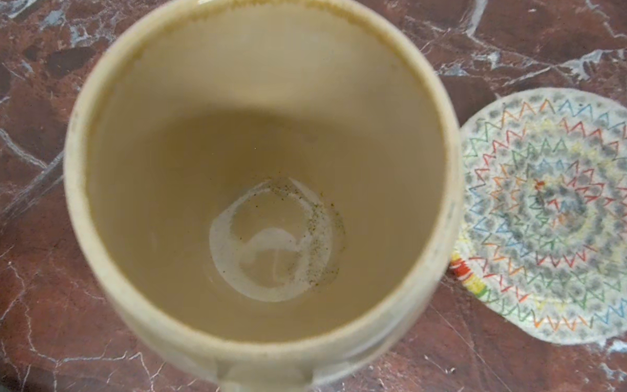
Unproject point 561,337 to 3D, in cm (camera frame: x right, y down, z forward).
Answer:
(10.5, 5.8, 16.6)

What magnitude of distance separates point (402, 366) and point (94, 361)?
5.83 inches

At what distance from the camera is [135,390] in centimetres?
15.8

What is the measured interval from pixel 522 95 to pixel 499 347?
108 mm

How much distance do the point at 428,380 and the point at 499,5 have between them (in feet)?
0.570

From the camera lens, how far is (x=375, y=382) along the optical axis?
0.542 feet

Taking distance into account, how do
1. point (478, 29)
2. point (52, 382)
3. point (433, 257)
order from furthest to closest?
1. point (478, 29)
2. point (52, 382)
3. point (433, 257)

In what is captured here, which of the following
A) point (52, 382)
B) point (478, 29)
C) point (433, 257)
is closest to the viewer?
point (433, 257)

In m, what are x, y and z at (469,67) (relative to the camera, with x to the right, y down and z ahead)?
(0.075, -0.058, 0.189)

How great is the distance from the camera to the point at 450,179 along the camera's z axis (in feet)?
0.253

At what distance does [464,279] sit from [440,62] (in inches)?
3.90

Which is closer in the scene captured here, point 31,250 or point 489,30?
point 31,250

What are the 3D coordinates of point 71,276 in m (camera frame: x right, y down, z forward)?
(-0.123, 0.038, 0.164)

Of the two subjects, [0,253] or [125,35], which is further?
[0,253]

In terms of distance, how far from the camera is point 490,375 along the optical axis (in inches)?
6.64

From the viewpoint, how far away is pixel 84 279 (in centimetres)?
16.4

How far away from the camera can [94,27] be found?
7.20 inches

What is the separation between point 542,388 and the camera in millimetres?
169

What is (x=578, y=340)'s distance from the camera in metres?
0.166

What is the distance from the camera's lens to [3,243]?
164mm

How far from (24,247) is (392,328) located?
0.190m

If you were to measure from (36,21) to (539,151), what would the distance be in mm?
265
